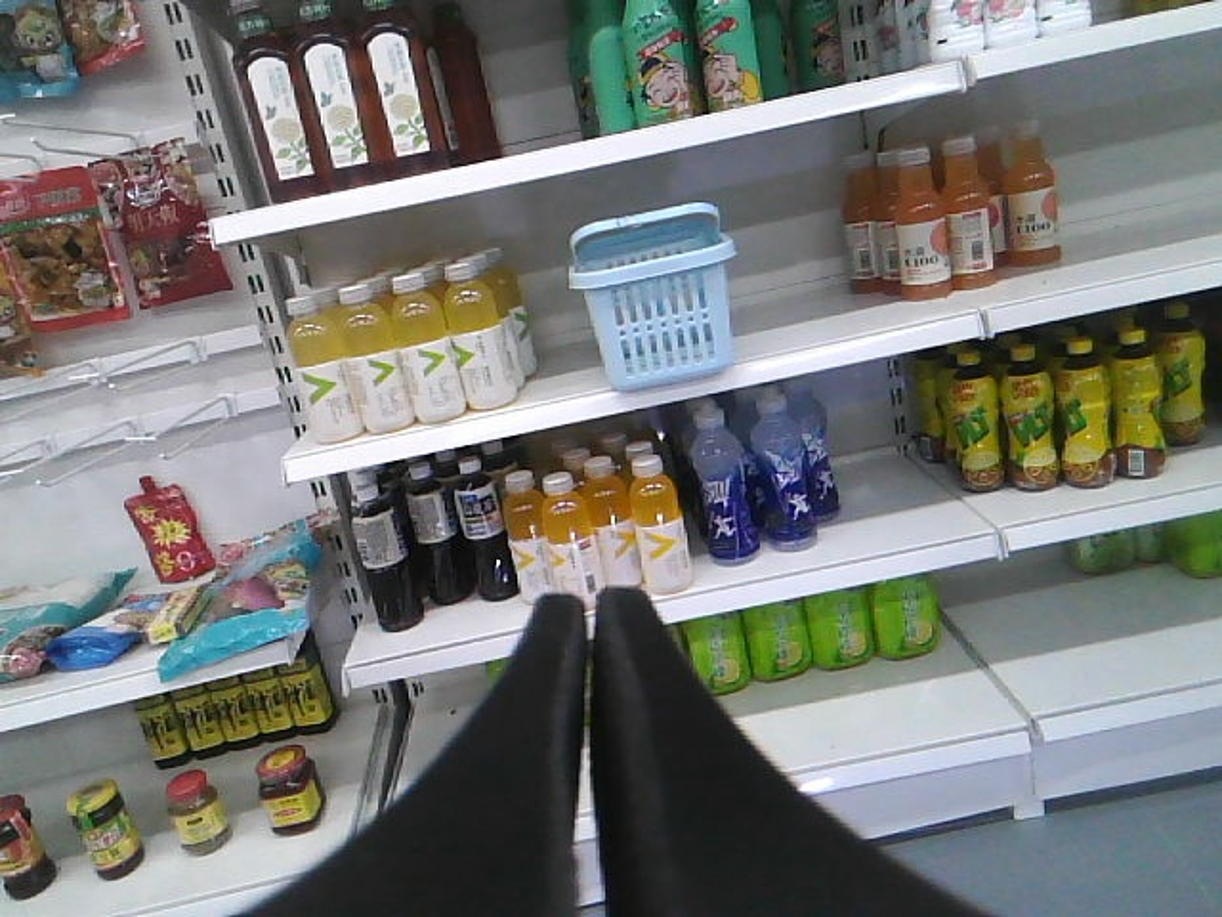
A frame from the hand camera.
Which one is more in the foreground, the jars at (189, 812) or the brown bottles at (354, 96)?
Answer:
the brown bottles
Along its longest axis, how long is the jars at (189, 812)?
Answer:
approximately 0.4 ft
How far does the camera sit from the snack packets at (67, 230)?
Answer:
approximately 4.4 ft
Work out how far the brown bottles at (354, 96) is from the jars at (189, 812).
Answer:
approximately 3.2 ft
